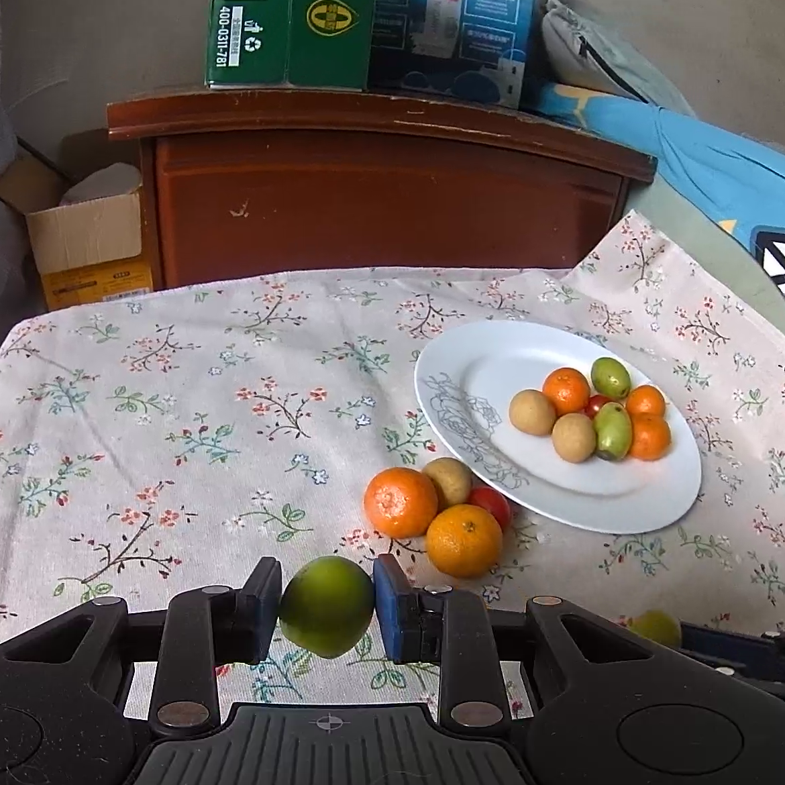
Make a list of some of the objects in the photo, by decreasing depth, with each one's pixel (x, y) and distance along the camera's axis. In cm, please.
white plate: [466, 379]; 32.3 cm
green oval fruit: [610, 378]; 31.4 cm
orange fruit: [645, 399]; 29.1 cm
orange fruit: [568, 389]; 29.0 cm
light brown round fruit: [530, 411]; 27.9 cm
orange fruit: [651, 433]; 26.8 cm
green oval fruit: [612, 425]; 26.8 cm
light brown round fruit: [573, 435]; 26.5 cm
red fruit: [486, 498]; 23.8 cm
light brown round fruit: [451, 479]; 23.7 cm
orange fruit: [400, 502]; 22.1 cm
orange fruit: [463, 541]; 20.9 cm
green oval fruit: [327, 606]; 13.4 cm

